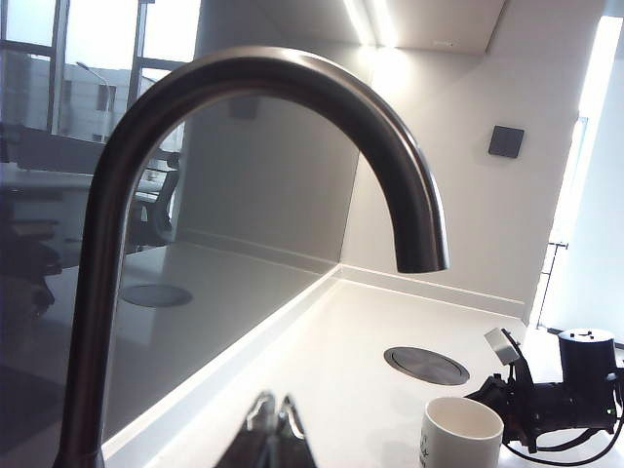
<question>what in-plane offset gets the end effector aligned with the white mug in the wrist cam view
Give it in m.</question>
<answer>Roughly 0.153 m to the right and 0.346 m down.</answer>
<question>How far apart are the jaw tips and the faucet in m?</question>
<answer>It's 0.157 m.</answer>
